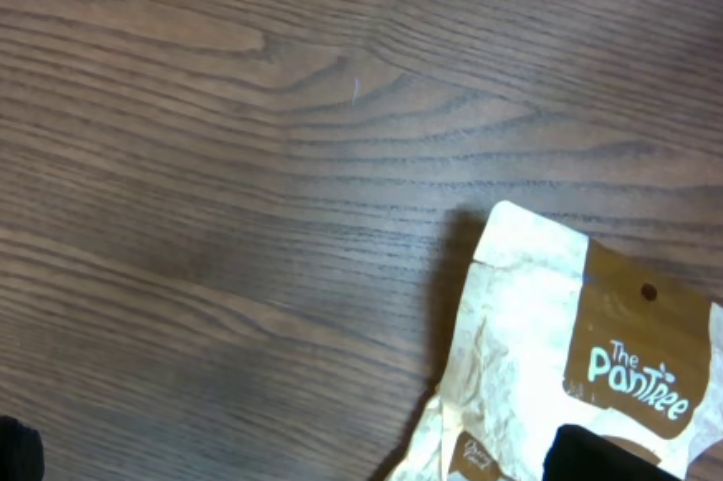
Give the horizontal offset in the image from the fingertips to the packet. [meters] Right: 0.119 metres.
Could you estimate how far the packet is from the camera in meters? 0.204 metres.
